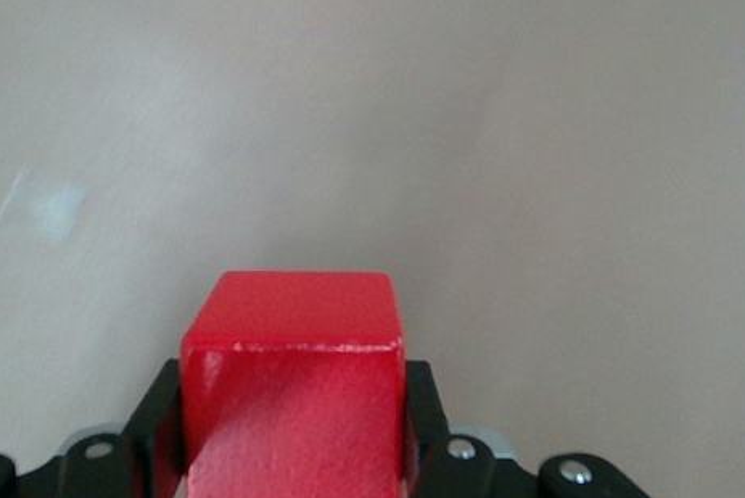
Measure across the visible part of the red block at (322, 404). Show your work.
True span ≈ 4.7 cm
Endpoints: (184, 404), (403, 404)
Span in pixels = 403 - 184 = 219 px
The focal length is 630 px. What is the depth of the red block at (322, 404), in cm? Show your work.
Depth = focal length × true span / span in pixels = 630 × 4.7 / 219 = 13.5 cm
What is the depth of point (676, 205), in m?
0.334
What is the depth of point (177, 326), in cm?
27.3
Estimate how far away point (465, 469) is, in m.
0.108
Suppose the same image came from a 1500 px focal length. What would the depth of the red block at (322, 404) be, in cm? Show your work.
Depth = focal length × true span / span in pixels = 1500 × 4.7 / 219 = 32.2 cm
